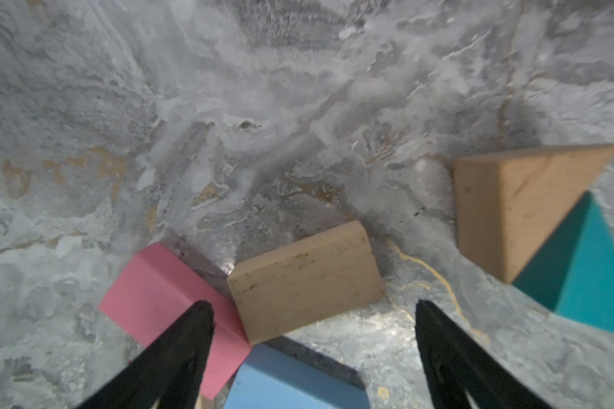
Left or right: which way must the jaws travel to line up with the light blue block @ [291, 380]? left
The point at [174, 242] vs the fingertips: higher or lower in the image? higher
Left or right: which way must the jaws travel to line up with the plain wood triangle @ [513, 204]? right
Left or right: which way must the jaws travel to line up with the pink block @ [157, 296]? left
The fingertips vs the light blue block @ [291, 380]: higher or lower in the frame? higher
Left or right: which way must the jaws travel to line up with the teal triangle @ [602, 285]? right
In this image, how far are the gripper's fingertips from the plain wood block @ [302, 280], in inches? about 0.5 in
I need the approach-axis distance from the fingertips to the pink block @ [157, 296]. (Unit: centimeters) about 0.7 cm
